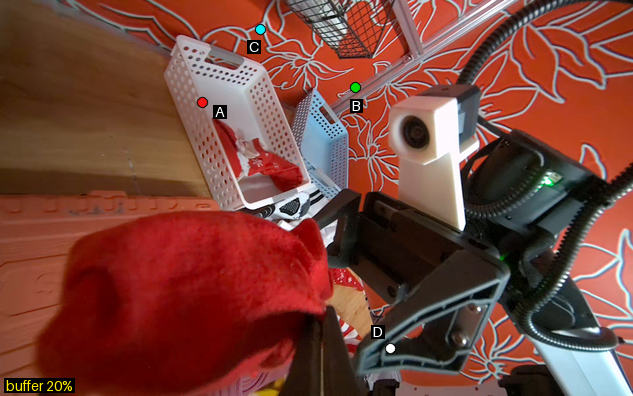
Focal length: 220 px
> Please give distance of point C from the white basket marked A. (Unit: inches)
About 9.2 inches apart.
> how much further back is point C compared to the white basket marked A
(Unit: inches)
Estimated 4.7 inches.
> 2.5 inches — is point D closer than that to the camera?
no
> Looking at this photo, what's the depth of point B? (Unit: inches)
That's 31.2 inches.
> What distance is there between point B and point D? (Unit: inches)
Around 31.8 inches.
